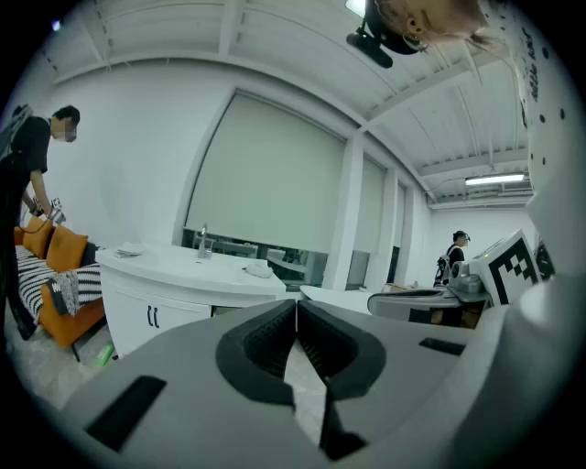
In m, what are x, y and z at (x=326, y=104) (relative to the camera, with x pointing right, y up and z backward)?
(0.415, 1.644, -1.384)

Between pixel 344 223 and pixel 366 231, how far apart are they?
2.129ft

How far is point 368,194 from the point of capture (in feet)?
6.446

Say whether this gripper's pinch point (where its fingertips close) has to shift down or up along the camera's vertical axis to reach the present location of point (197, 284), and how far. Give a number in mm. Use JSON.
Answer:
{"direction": "down", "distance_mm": 177}

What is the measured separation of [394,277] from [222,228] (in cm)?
314.1

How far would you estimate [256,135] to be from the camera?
48.64 inches

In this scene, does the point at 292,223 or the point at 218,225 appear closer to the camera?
the point at 218,225

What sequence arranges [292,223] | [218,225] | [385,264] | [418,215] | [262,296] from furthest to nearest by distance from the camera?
[418,215], [385,264], [292,223], [218,225], [262,296]

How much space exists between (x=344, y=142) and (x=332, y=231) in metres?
1.303

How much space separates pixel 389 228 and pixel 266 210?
1947 mm

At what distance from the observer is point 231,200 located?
1.174 meters

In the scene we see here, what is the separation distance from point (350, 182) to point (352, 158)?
1.219ft

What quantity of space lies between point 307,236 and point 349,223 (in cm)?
53.4

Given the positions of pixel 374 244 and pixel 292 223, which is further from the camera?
pixel 374 244

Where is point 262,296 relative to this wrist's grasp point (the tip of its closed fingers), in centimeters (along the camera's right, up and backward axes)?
(-17.5, -28.2, -56.6)

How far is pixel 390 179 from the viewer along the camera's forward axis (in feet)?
6.816

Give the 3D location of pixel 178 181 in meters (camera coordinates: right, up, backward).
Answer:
(-0.888, 0.387, -0.841)

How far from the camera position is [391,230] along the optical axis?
1961 millimetres

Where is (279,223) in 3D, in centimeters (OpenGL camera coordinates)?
(-14.4, 8.3, -137.0)

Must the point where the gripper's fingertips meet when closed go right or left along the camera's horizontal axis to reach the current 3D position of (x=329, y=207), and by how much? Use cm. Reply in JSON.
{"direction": "right", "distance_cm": 41.1}

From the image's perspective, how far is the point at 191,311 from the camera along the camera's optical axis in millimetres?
526

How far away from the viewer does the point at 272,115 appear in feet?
4.226

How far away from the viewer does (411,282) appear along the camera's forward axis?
7.782 feet

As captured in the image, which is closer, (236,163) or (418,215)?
(236,163)

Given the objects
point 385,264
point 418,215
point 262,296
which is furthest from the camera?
point 418,215

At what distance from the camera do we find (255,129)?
1.224 meters

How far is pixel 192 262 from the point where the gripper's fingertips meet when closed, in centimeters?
100.3
